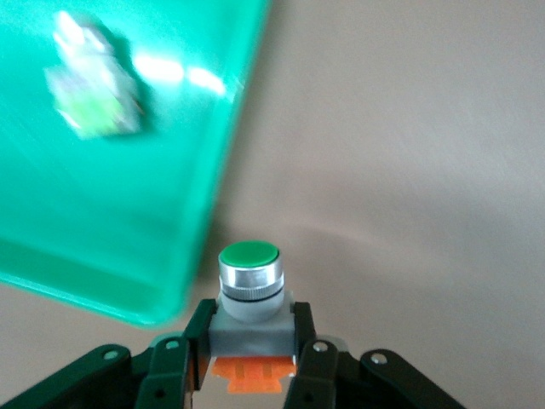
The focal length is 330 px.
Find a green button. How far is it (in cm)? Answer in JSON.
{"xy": [247, 255], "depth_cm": 13.8}
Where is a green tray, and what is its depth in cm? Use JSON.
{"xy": [105, 216], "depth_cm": 23.6}
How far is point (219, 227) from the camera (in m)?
0.234
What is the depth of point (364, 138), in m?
0.215
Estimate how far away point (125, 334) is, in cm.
25.9
